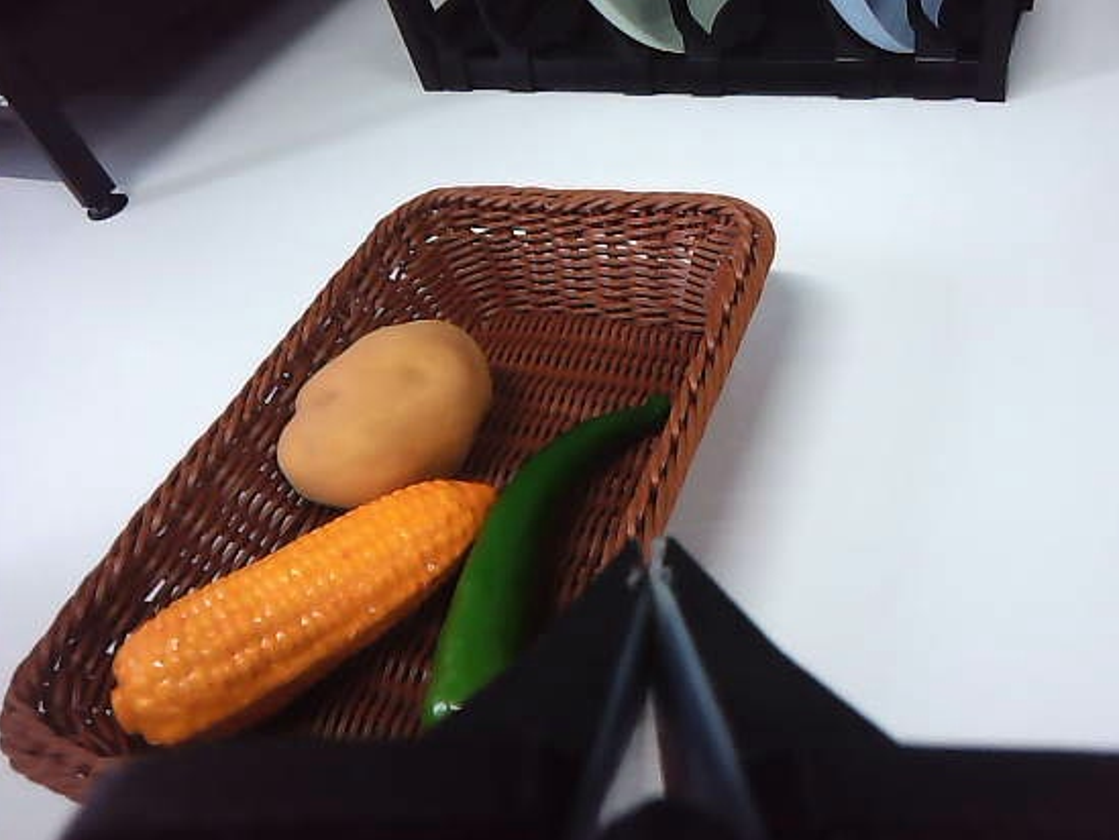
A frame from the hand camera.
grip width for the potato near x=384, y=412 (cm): 9
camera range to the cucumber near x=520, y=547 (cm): 32
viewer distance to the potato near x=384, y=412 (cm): 35
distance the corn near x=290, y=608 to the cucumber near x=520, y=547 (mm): 78
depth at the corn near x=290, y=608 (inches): 12
